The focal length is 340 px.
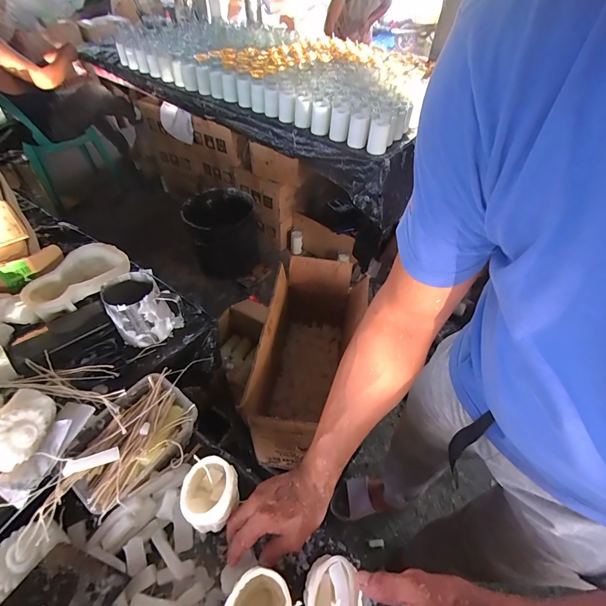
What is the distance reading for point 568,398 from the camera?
252 mm

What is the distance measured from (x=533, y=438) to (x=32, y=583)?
0.563m

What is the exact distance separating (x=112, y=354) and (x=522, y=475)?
2.091 ft

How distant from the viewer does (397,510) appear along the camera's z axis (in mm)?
1057

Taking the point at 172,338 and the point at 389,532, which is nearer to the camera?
the point at 172,338

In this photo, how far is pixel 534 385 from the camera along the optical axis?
0.282 meters

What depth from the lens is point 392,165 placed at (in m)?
1.194

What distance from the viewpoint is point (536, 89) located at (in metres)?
0.182

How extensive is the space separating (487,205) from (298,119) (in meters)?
1.233

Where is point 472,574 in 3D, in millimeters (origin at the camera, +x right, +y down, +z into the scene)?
(326, 523, 653)

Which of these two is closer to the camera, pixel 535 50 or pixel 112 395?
pixel 535 50

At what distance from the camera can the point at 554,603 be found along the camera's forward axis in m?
0.279

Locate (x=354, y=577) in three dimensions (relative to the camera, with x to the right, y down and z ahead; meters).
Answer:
(0.053, 0.283, 0.349)

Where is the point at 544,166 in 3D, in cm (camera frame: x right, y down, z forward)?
(13.7, -7.8, 19.2)

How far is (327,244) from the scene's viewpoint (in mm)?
1658

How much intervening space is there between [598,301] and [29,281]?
81.1cm

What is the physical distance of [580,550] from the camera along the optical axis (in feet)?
1.352

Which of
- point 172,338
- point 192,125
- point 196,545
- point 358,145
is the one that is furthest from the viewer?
point 192,125

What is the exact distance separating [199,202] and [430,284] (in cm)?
145.5

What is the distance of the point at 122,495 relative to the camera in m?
0.435

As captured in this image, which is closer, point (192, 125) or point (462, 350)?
point (462, 350)

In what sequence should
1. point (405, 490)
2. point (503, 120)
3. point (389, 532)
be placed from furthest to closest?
1. point (389, 532)
2. point (405, 490)
3. point (503, 120)

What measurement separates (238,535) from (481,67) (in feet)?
1.684
